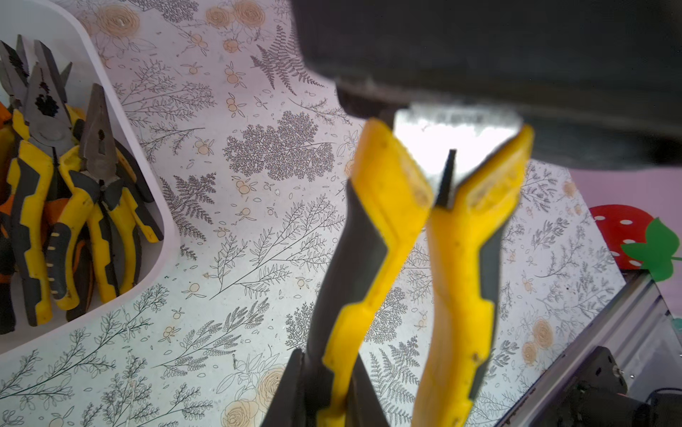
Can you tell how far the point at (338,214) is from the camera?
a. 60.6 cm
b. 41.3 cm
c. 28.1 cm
c
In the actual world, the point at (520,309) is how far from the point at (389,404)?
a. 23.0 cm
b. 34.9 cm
a
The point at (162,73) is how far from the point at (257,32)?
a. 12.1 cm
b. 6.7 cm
a
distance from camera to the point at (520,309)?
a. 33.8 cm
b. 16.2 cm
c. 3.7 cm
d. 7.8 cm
a
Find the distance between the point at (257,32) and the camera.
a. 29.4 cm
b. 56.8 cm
a
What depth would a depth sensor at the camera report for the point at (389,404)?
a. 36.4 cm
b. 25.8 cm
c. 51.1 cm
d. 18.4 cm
b
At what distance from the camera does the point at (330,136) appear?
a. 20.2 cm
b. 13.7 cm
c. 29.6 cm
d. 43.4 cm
c
